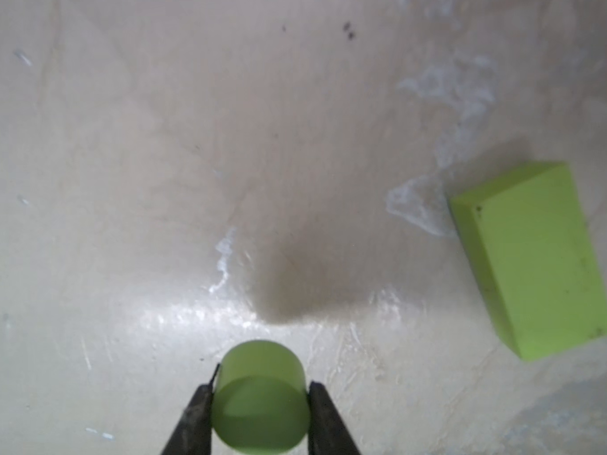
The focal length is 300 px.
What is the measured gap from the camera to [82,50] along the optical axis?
0.338 feet

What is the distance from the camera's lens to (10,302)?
4.88 inches

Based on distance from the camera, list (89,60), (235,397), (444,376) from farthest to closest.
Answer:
(444,376), (89,60), (235,397)

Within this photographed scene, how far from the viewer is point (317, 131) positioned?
0.114 meters

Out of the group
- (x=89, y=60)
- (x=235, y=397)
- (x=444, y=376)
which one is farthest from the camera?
(x=444, y=376)

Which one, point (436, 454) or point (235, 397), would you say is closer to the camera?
point (235, 397)

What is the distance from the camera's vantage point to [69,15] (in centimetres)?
10.0

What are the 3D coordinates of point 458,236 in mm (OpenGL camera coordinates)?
(58, -3, -125)

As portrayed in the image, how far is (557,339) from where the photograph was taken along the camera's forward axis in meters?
0.119

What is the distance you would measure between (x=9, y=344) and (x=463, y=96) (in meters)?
0.224

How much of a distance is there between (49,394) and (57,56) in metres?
0.151

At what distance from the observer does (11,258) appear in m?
0.119

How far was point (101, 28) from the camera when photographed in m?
0.102

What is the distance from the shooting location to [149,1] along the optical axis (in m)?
0.101

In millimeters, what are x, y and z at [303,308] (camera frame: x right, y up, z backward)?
(-1, -33, -129)

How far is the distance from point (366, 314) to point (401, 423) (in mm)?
55

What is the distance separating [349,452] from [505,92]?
0.116 meters

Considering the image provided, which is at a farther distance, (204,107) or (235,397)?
(204,107)

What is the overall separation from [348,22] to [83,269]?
5.57 inches

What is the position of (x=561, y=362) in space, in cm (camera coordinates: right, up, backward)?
(10.3, -5.2, -13.8)

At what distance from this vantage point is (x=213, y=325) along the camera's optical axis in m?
0.130

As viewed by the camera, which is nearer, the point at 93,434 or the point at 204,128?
the point at 204,128
